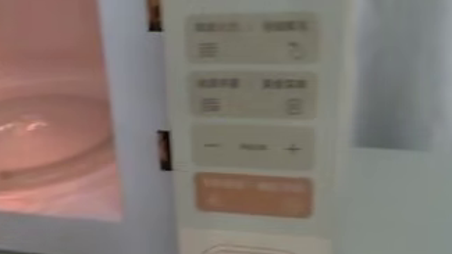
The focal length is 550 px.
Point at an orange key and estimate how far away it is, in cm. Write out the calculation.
Location: (252, 196)
Endpoints: (195, 190), (313, 199)
Size in pixels = √((313 - 195)² + (199 - 190)²) = 118 px
Physical size ≈ 5.8 cm
Distance from the camera = focal length × physical size / size in pixels = 550 × 5.8 / 118 = 27.0 cm
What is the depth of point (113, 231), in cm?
33.4
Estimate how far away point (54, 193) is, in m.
0.377
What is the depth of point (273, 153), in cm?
26.0
